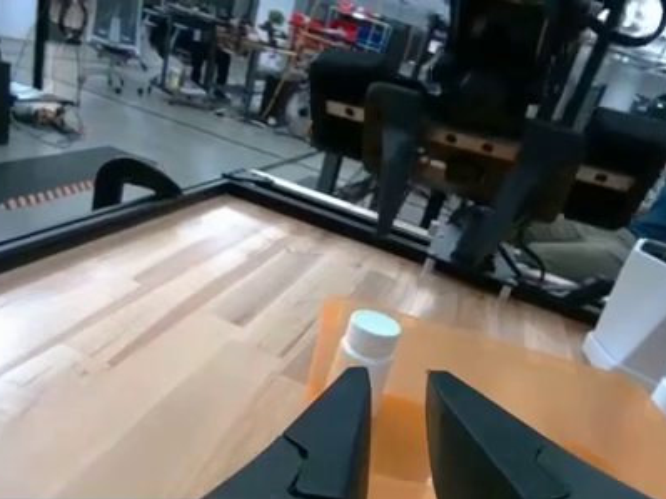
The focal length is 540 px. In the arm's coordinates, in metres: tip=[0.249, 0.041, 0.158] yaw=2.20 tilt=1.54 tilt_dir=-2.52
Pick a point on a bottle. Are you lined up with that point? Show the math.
Bottle: at (371, 336)
Going straight down, the gripper lands: below the picture
Offset right in the picture ≈ 0.024 m
Offset up in the picture ≈ 0.232 m
Picture right, in the arm's axes = (cos(yaw), sin(yaw)) = (cos(2.20), sin(2.20)) = (-0.589, 0.808)
Picture up, in the arm's axes = (-sin(yaw), cos(yaw)) = (-0.808, -0.589)
Move = offset right · picture right + offset up · picture up = 0.024 · (-0.589, 0.808) + 0.232 · (-0.808, -0.589) = (-0.202, -0.117) m
Target = tip + move = (0.249, 0.041) + (-0.202, -0.117) = (0.047, -0.076) m
Distance to move = √((-0.202)² + (-0.117)²) = 0.233 m
Lined up (within 0.02 m)? 0.233 ≥ 0.02, so no
